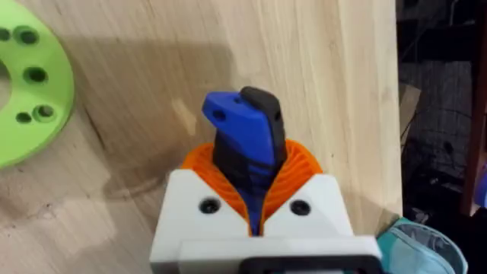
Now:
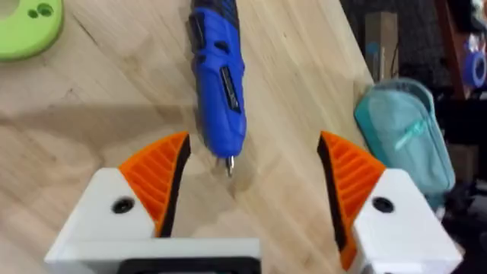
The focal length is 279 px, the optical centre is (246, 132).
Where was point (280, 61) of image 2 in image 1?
hidden
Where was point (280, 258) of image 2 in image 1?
out of view
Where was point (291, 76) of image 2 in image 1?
hidden
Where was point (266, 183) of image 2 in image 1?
hidden
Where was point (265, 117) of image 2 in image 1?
hidden
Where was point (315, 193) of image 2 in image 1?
hidden
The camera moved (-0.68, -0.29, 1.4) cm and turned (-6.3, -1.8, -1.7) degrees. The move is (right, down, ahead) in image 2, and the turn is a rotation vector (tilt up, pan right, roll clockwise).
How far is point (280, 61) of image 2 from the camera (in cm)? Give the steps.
Same point in image 1: hidden, so can't triangulate
Estimated depth ≈ 21.5 cm
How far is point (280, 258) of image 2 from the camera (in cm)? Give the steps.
Same point in image 1: out of view, so can't triangulate
Estimated depth ≈ 30.1 cm
